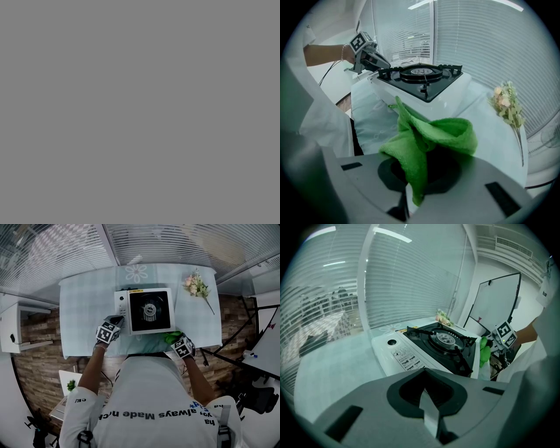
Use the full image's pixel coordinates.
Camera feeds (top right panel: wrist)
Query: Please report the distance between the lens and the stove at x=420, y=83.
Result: 13.4 cm
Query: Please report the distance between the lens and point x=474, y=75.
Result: 33.6 cm
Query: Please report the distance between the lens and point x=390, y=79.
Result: 15.1 cm
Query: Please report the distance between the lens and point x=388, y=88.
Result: 13.2 cm
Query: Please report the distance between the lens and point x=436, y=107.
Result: 10.4 cm
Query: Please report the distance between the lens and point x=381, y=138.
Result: 13.8 cm
